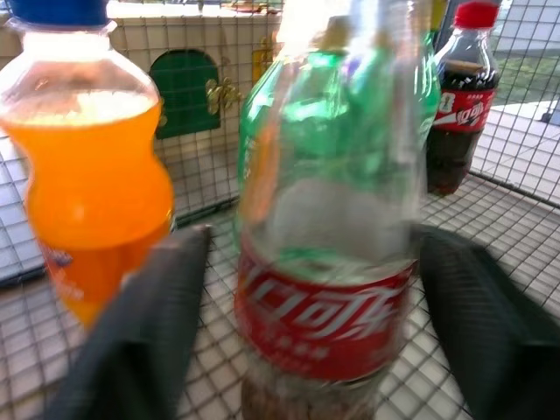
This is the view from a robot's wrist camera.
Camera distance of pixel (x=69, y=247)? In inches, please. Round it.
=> 6 inches
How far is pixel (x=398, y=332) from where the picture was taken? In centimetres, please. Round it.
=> 10 centimetres
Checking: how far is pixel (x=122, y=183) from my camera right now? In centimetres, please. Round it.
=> 13 centimetres
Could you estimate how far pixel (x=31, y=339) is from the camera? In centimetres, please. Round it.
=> 18 centimetres
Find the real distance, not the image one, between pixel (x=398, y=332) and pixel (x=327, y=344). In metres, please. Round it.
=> 0.02 metres
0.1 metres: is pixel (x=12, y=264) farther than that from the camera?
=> yes
